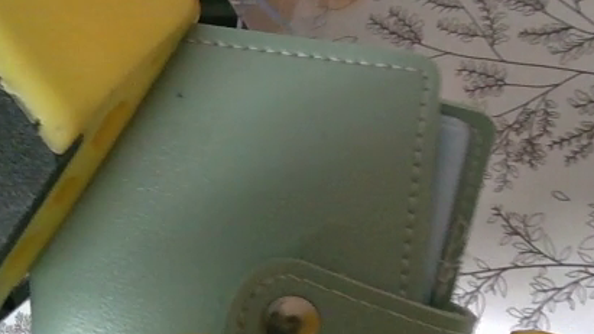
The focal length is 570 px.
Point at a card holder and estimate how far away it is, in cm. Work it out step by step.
Location: (255, 217)
Edge pixels: (54, 238), (450, 289)
Span in the image = sqrt((450 - 54)^2 + (289 - 238)^2) = 399 px
True span ≈ 6.9 cm
Distance = focal length * true span / span in the image = 570 * 6.9 / 399 = 9.9 cm
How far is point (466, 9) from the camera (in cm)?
21.1
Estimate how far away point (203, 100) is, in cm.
9.7
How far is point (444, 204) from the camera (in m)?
0.091
